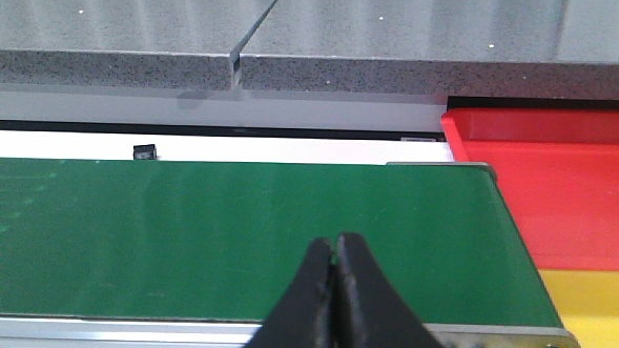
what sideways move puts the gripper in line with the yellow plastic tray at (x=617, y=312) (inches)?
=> It comes to 7.0 inches to the right.
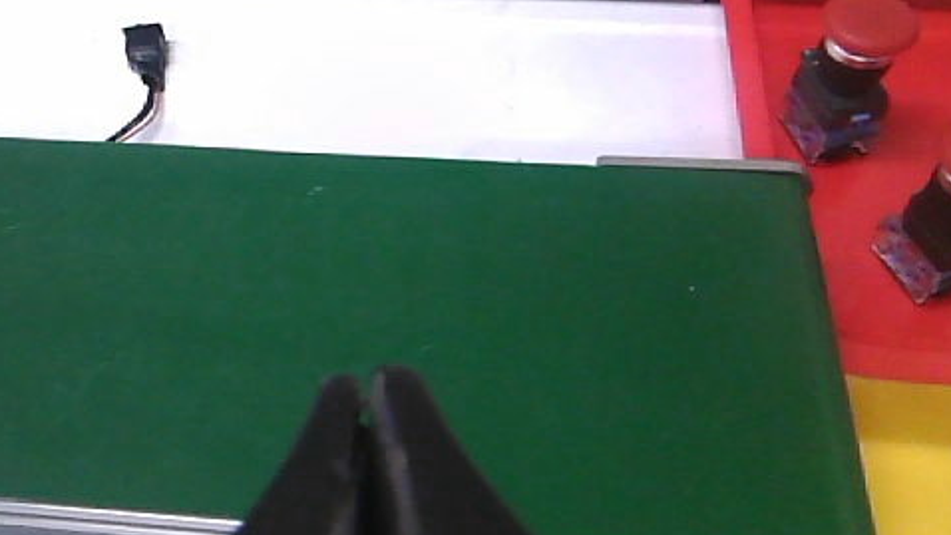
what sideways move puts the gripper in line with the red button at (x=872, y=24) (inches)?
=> It comes to 7.9 inches to the right.
